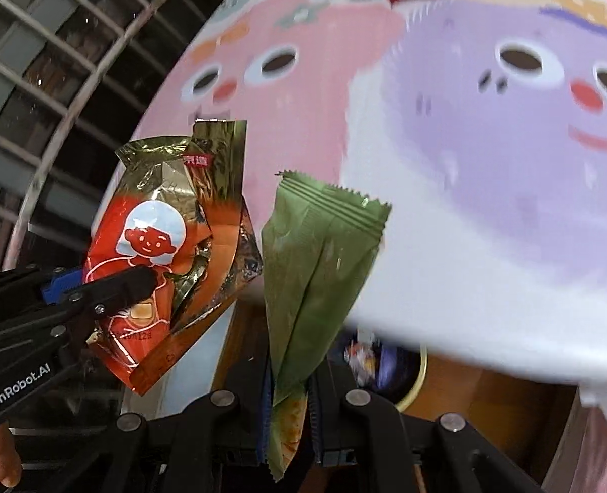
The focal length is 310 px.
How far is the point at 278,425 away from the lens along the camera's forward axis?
9.4 centimetres

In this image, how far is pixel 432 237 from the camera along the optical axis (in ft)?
0.580

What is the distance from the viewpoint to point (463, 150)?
0.603 ft

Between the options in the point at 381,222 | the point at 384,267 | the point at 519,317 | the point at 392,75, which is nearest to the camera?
the point at 381,222

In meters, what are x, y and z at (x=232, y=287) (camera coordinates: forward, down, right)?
(0.148, 0.020, -0.034)

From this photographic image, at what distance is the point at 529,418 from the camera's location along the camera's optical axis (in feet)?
1.767

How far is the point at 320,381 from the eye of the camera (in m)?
0.083

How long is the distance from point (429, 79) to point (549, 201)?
134 millimetres

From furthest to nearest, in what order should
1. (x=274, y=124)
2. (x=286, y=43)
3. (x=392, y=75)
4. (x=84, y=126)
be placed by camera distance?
(x=84, y=126) → (x=286, y=43) → (x=274, y=124) → (x=392, y=75)

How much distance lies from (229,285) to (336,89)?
19.9cm

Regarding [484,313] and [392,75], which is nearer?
[484,313]

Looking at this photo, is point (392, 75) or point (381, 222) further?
point (392, 75)

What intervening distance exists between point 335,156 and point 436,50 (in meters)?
0.145

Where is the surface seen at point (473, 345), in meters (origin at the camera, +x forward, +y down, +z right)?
(0.148, 0.054, 0.095)

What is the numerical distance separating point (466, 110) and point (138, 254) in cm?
23.3

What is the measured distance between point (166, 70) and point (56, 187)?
41.1 centimetres

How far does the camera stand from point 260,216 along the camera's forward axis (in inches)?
9.26

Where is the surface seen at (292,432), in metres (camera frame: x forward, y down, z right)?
(0.096, 0.066, -0.003)

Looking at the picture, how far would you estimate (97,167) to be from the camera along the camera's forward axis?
22.36 inches

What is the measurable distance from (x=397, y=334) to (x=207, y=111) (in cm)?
30.3

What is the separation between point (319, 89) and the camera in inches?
10.12

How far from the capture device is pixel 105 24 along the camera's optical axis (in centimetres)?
47.3

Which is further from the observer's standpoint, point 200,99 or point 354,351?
point 354,351
